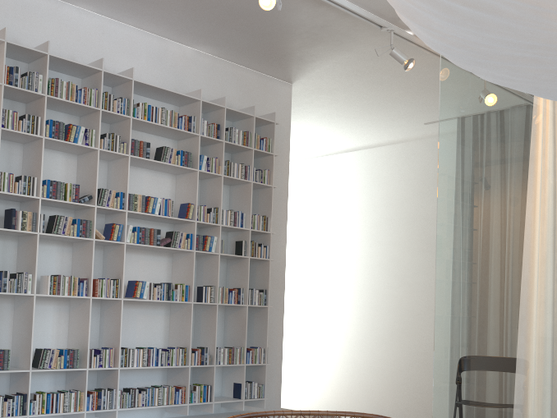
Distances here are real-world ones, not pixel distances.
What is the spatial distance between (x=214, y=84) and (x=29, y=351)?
227cm

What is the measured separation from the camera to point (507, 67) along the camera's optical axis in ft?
4.58

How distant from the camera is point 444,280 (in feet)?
9.44

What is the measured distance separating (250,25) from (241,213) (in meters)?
1.20

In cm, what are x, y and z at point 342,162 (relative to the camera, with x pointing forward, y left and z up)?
(773, -68, 49)

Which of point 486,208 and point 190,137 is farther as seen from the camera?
point 190,137

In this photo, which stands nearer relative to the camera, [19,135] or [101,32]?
[19,135]

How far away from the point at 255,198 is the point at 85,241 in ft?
4.81

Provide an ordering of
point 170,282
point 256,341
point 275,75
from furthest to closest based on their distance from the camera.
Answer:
point 275,75
point 256,341
point 170,282

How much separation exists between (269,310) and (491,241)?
2770mm

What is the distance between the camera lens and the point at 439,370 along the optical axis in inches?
112

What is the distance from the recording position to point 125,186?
4.28 metres

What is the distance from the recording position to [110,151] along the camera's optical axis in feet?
13.8

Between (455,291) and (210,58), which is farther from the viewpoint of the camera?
(210,58)

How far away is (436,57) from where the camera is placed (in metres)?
4.91

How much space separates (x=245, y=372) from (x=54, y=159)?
1836 millimetres

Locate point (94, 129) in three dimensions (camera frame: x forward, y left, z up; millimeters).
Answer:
(4199, 1050, 452)

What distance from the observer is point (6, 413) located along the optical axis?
364cm

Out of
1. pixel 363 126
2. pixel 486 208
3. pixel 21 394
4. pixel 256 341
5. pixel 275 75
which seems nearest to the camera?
pixel 486 208

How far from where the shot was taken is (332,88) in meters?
5.74

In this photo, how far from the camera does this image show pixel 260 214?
517 cm

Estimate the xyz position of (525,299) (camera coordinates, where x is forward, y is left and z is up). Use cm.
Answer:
(263, -90, -33)

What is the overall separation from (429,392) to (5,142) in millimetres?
4393
